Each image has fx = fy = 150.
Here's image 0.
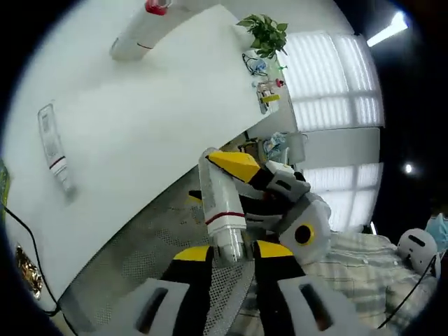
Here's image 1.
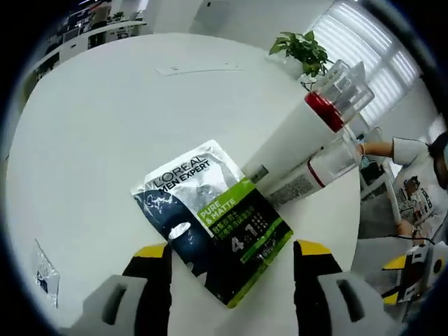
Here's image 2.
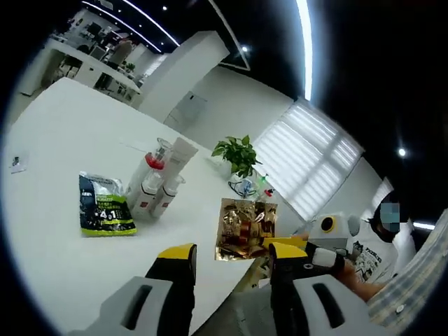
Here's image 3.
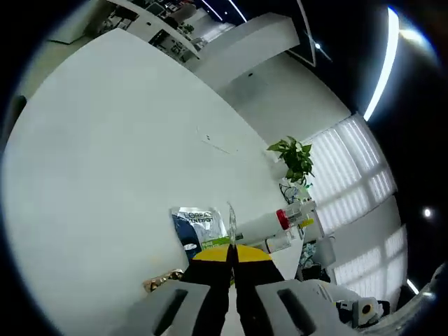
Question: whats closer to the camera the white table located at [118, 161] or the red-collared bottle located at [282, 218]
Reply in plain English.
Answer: Looks like the white table.

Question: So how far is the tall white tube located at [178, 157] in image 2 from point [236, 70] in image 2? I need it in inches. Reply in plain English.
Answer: Roughly 154.0 inches in a straight line.

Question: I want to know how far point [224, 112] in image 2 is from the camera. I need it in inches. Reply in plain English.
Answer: Around 117.0 inches.

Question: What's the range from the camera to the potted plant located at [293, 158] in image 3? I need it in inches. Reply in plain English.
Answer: 40.6 inches from the camera.

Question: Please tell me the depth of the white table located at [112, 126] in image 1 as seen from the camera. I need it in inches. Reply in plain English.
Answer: It's roughly 5.7 inches from the lens.

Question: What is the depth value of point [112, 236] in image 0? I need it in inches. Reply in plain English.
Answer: Depth: 5.8 inches.

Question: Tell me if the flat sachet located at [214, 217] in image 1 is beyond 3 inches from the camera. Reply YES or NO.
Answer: YES

